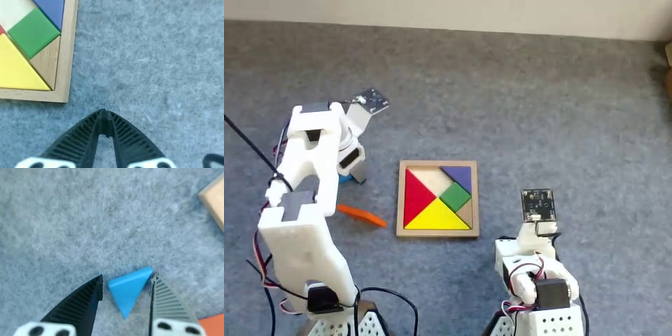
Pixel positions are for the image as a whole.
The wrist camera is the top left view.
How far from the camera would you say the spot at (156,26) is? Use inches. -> About 5.7 inches.
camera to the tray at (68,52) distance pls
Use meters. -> About 0.136 meters from the camera.
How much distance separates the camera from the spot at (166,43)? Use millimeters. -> Estimated at 141 millimeters.
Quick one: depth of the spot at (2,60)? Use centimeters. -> About 13.6 centimeters from the camera.
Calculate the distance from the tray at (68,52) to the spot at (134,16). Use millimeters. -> The distance is about 68 millimeters.
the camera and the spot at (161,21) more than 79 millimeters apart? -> Yes.
